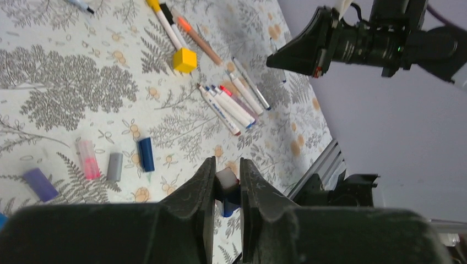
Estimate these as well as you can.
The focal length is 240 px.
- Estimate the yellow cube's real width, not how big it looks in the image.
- around 3.4 cm
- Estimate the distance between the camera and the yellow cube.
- around 34.1 cm
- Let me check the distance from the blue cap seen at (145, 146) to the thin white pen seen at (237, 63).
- around 26.4 cm
